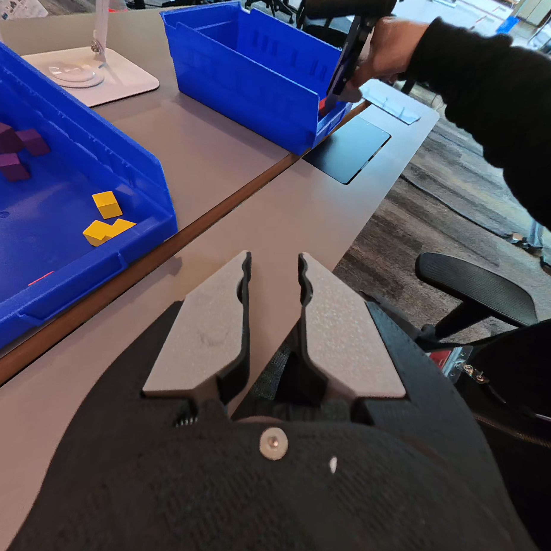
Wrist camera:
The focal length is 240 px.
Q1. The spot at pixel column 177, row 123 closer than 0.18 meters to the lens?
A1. No

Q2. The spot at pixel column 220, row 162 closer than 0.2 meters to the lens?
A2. No

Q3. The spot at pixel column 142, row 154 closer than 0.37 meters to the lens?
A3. Yes

